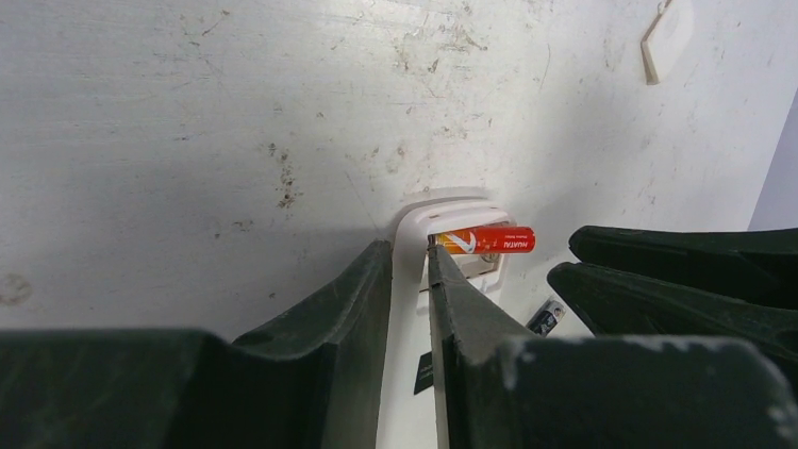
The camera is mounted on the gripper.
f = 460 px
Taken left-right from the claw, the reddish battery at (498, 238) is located 31 millimetres to the right.
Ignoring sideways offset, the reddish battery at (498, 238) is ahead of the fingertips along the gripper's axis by 13 millimetres.
